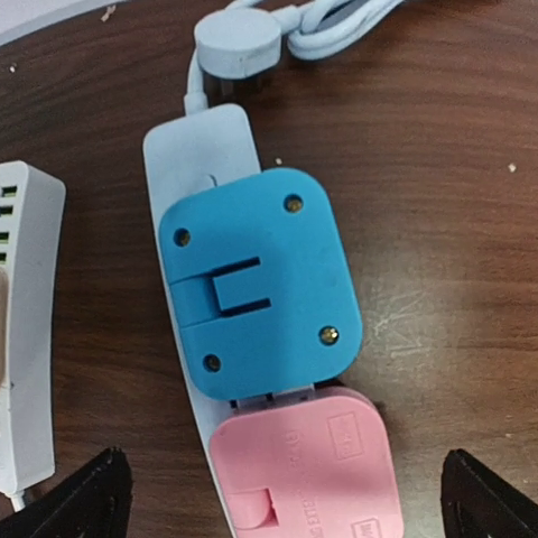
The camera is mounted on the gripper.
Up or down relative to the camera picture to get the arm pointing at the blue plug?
up
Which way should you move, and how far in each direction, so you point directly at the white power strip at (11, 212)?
left: 12.7 cm, then up: 5.7 cm
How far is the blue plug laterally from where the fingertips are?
left: 0.6 cm
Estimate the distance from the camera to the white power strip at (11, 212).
14.2 cm
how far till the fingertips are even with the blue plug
3.4 cm
